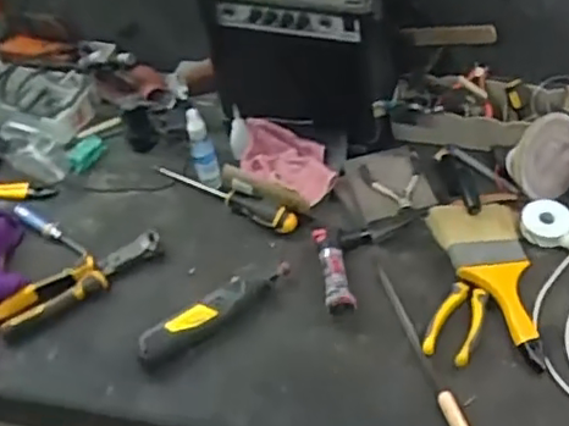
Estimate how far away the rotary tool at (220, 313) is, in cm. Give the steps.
Opposite edges: (138, 357), (288, 265)
Real size across the line of sight ≈ 20.9 cm
Size in pixels = √((288 - 138)² + (357 - 265)²) = 176 px
Focal length ≈ 720 px
Distance from the camera = focal length × real size / size in pixels = 720 × 20.9 / 176 = 85.5 cm
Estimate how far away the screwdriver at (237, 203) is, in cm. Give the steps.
Opposite edges: (161, 166), (295, 229)
Real size across the line of sight ≈ 20.3 cm
Size in pixels = √((295 - 161)² + (229 - 166)²) = 148 px
Distance from the camera = focal length × real size / size in pixels = 720 × 20.3 / 148 = 98.8 cm
